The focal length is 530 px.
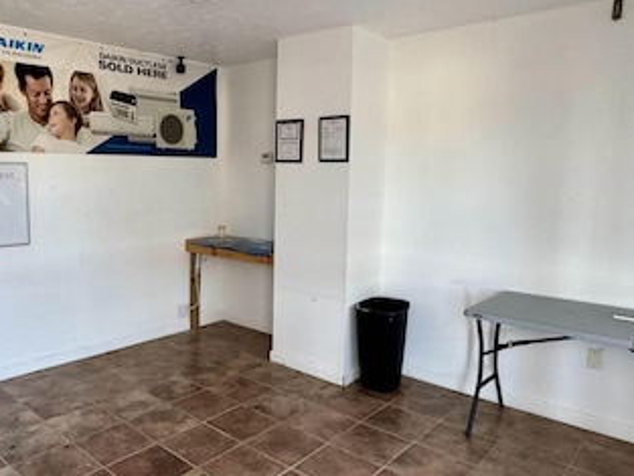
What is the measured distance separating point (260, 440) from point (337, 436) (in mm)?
453

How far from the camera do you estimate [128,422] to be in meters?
3.11

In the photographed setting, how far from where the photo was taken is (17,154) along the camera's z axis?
3501 mm

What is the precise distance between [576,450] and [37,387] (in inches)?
133

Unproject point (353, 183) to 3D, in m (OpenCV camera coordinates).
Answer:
(0.22, -0.39, 3.77)

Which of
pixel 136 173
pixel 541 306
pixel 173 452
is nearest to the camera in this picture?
pixel 173 452

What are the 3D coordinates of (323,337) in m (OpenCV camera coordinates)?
(0.01, 0.73, 3.99)

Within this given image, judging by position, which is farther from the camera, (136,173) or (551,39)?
(136,173)

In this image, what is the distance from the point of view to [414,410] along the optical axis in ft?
11.8

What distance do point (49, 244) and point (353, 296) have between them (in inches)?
90.9

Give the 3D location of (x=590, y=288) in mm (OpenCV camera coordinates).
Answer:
(1589, 294, 3466)

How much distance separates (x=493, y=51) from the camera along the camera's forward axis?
11.9ft

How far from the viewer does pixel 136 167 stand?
14.2 ft

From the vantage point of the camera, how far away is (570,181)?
136 inches

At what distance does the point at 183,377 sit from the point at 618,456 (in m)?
2.68

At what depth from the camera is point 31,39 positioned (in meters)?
3.49

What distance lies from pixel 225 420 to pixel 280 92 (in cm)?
237

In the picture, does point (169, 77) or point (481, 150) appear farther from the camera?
point (169, 77)

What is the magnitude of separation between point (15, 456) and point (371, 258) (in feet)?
8.70

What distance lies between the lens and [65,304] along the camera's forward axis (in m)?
3.93

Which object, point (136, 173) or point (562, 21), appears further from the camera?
point (136, 173)

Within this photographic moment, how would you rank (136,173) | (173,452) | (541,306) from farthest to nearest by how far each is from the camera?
(136,173), (541,306), (173,452)

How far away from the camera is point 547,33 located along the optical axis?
344cm
